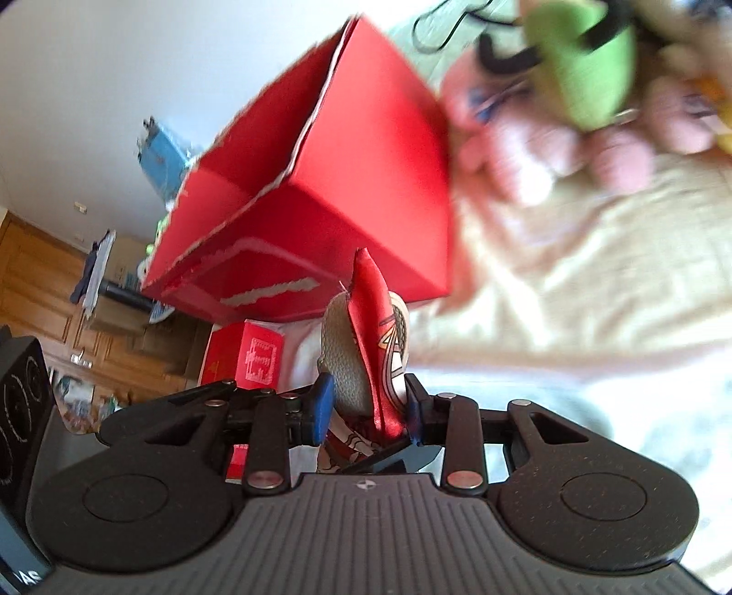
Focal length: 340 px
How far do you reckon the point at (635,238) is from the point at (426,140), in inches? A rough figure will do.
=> About 6in
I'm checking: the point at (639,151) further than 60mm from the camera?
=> Yes
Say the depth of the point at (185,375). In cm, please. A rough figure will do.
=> About 128cm
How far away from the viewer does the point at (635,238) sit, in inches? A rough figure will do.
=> About 6in
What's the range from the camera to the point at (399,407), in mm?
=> About 118mm
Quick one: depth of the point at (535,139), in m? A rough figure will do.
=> About 0.17m
